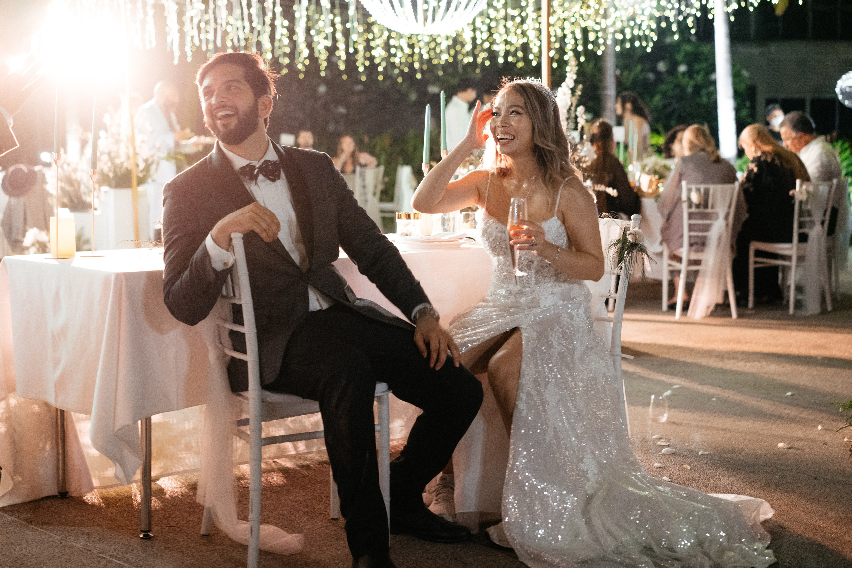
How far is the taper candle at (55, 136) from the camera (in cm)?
411.0
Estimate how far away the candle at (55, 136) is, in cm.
411.0
